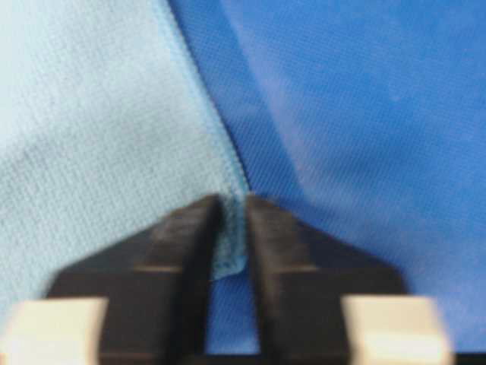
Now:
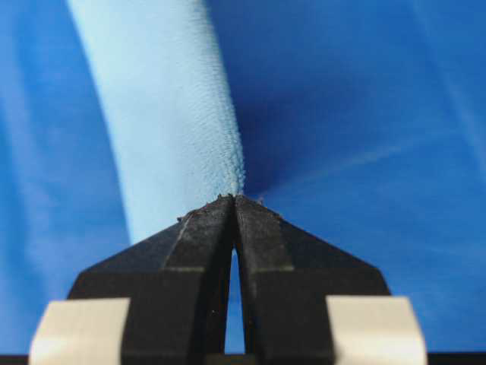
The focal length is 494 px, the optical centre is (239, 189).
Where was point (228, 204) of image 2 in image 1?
on the gripper
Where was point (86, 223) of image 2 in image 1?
out of view
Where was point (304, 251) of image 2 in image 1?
on the gripper
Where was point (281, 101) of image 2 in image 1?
out of view
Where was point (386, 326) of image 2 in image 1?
on the gripper
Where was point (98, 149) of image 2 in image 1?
out of view
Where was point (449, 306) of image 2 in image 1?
out of view
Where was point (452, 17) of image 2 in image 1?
out of view
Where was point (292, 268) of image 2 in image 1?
on the gripper
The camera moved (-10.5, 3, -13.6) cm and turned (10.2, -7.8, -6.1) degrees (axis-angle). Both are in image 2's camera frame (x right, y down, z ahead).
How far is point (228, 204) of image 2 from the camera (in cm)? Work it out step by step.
In image 1: it moves with the camera, so can't triangulate
Depth: about 14.6 cm
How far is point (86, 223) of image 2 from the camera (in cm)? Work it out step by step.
In image 1: out of view, so can't triangulate
Depth: about 29.7 cm
